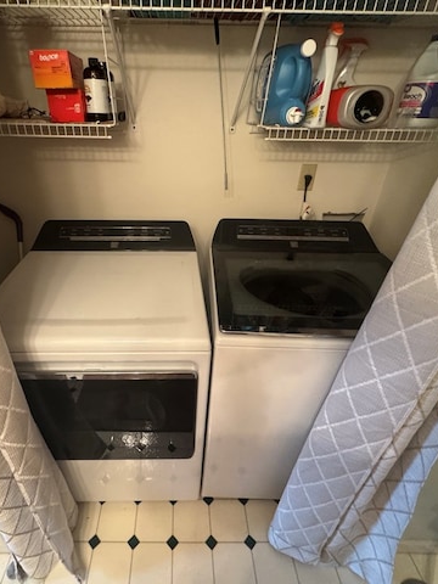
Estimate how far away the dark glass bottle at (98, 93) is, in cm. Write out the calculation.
Edge pixels: (97, 57), (97, 122)
Actual size ≈ 18.9 cm
Size in the image = 122 - 57 = 65 px
Focal length ≈ 330 px
Depth = focal length * actual size / size in the image = 330 * 18.9 / 65 = 96.0 cm
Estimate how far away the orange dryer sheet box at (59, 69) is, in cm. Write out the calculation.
Edge pixels: (31, 69), (83, 69)
Actual size ≈ 14.2 cm
Size in the image = 83 - 31 = 52 px
Depth = focal length * actual size / size in the image = 330 * 14.2 / 52 = 90.1 cm
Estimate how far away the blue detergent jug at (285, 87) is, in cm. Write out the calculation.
Edge pixels: (295, 43), (279, 127)
Actual size ≈ 25.7 cm
Size in the image = sqrt((295 - 279)^2 + (127 - 43)^2) = 86 px
Depth = focal length * actual size / size in the image = 330 * 25.7 / 86 = 98.6 cm
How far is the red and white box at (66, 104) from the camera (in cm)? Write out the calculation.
Edge pixels: (47, 106), (86, 106)
Actual size ≈ 11.3 cm
Size in the image = 86 - 47 = 39 px
Depth = focal length * actual size / size in the image = 330 * 11.3 / 39 = 95.6 cm
